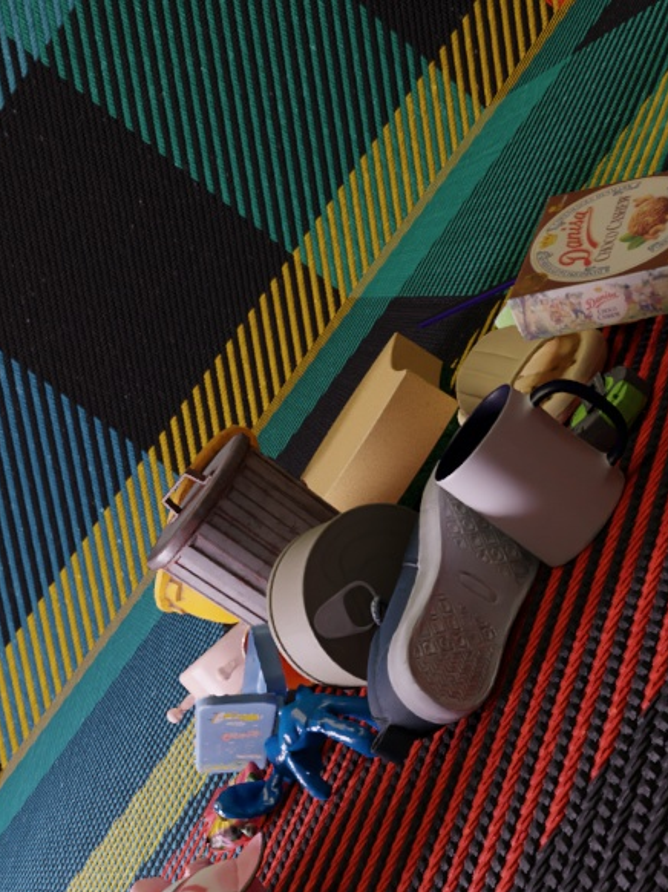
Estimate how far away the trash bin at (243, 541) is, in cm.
114.7
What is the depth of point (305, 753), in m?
1.001
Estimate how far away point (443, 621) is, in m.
0.896
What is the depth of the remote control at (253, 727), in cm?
130.3
